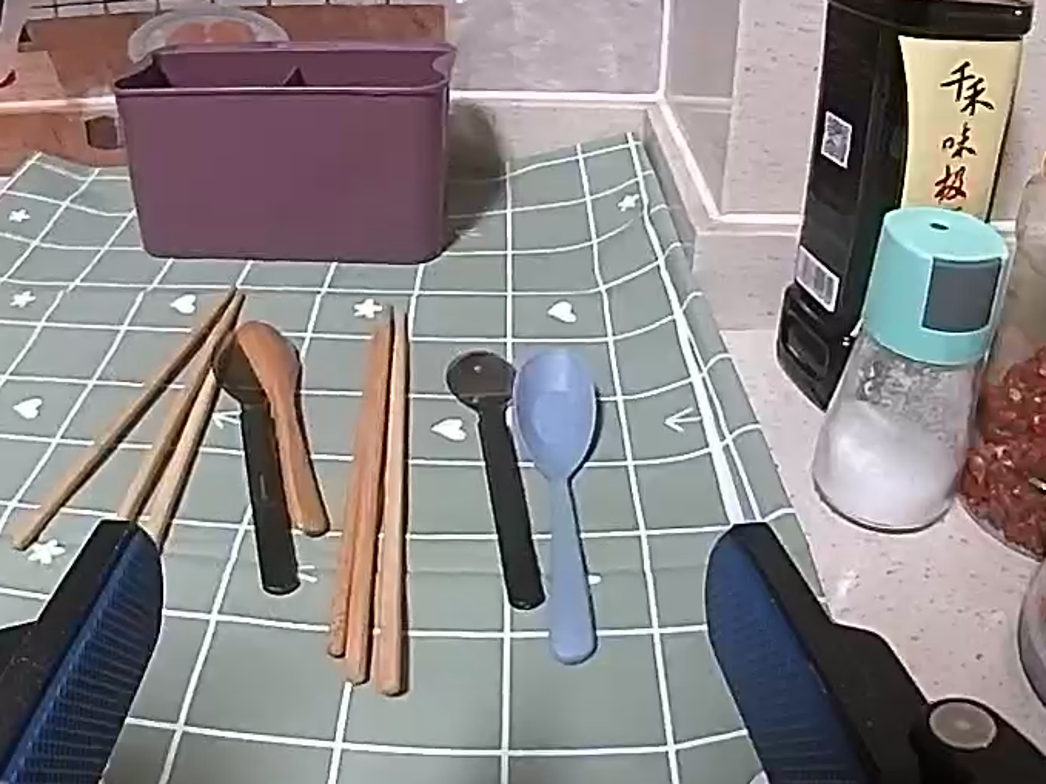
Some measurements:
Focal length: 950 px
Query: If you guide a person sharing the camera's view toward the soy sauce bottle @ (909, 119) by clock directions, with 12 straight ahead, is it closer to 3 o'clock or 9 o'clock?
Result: 3 o'clock
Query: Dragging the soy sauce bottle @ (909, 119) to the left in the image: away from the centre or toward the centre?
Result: toward the centre
